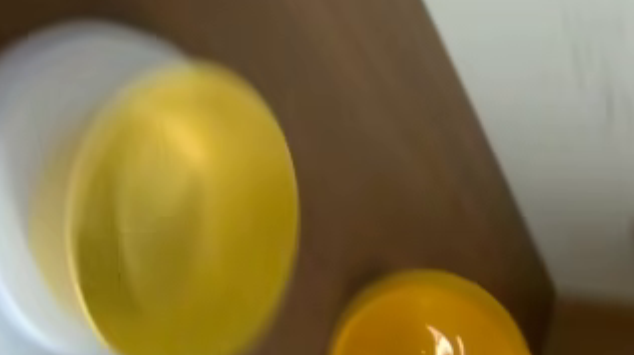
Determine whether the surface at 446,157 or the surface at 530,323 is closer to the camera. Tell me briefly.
the surface at 446,157
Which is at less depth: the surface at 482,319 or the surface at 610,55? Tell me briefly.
The surface at 482,319.
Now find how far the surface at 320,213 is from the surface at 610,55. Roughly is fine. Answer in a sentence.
The distance is about 12 in.
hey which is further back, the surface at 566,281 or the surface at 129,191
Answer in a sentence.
The surface at 566,281 is farther.
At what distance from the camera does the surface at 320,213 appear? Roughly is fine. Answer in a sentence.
The depth is 19 in.
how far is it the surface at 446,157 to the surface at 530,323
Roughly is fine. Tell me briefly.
Best guess: 14 in.
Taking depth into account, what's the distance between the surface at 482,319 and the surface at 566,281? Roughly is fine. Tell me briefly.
About 31 in, straight-line.
